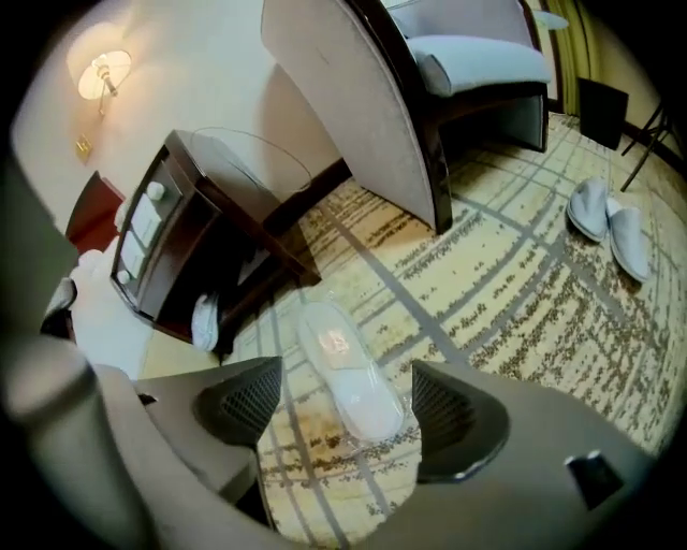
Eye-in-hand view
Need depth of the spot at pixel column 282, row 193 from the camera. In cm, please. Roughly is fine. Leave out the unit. 73
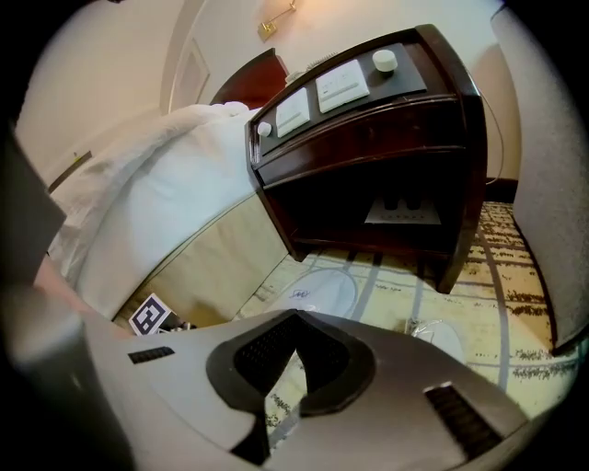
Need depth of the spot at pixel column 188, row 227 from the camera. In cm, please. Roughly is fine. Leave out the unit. 31
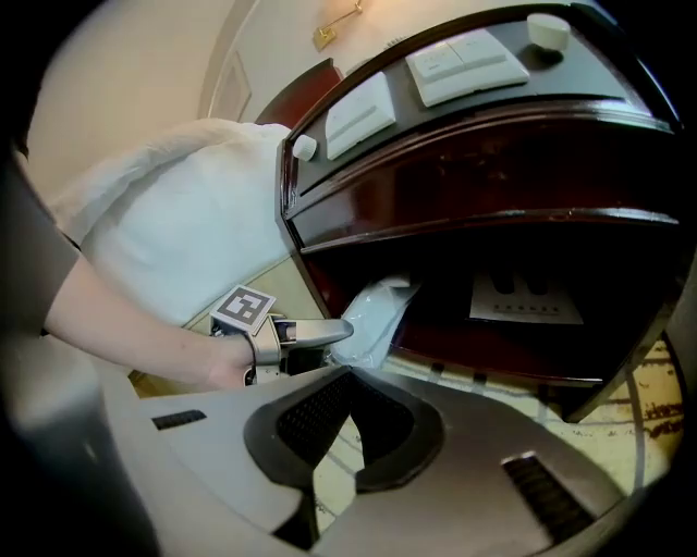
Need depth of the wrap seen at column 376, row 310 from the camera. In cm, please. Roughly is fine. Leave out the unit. 27
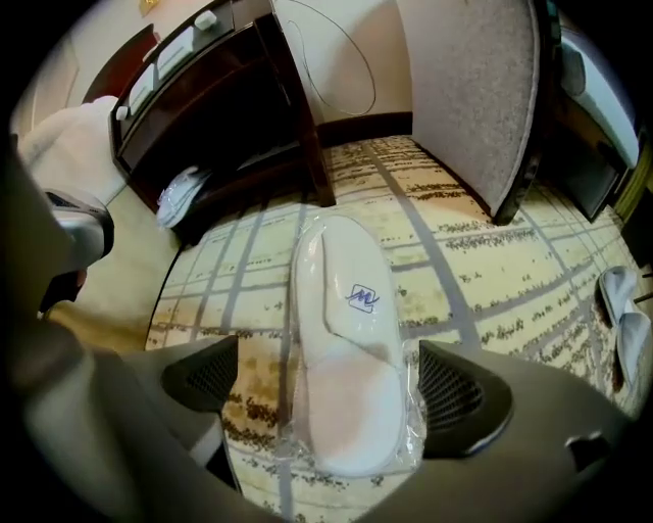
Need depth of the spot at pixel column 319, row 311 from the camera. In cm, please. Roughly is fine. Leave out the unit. 15
